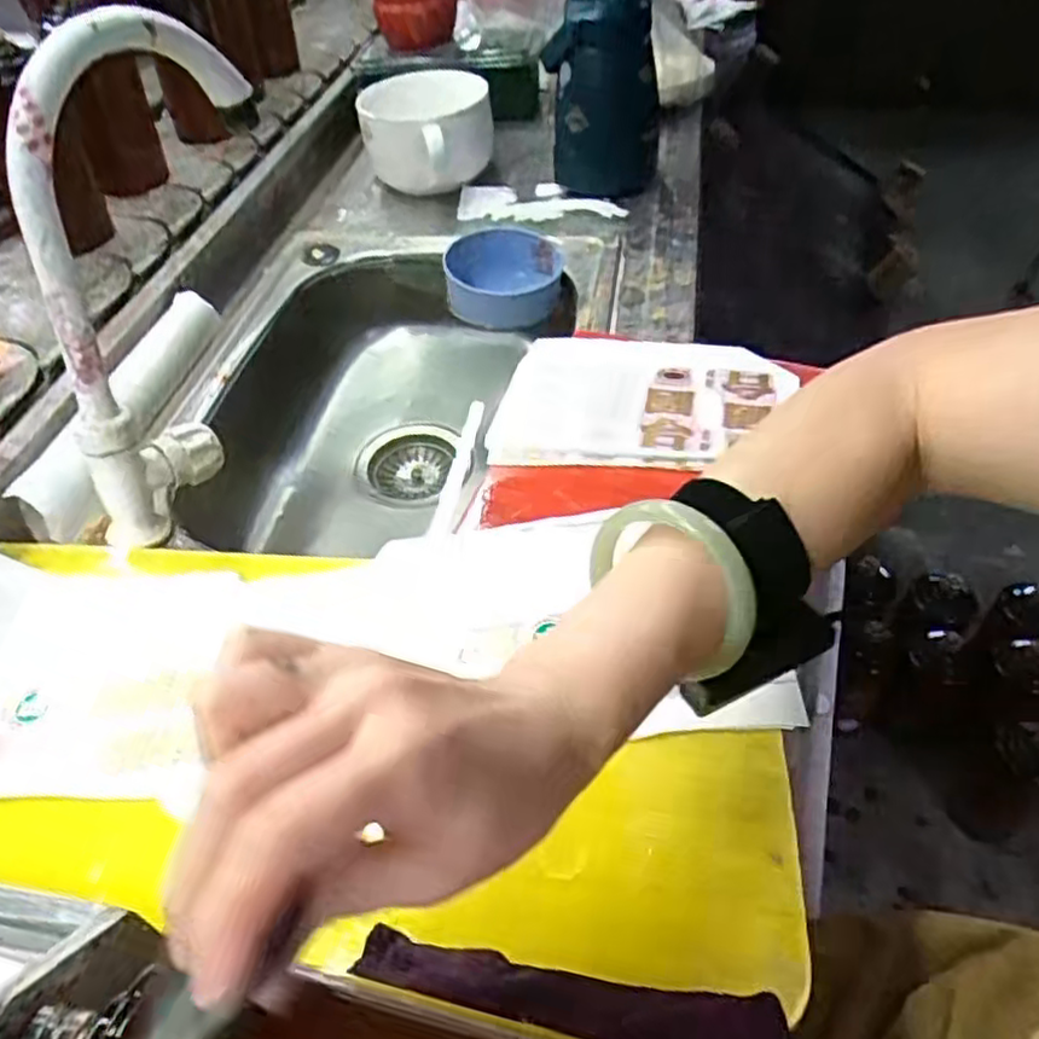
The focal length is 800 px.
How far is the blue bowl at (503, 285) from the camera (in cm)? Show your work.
Endpoints: (442, 267), (564, 267)
Physical size ≈ 11.6 cm
Size in the image = 564 − 442 = 122 px
Depth = focal length × physical size ÷ size in the image = 800 × 11.6 ÷ 122 = 76.1 cm
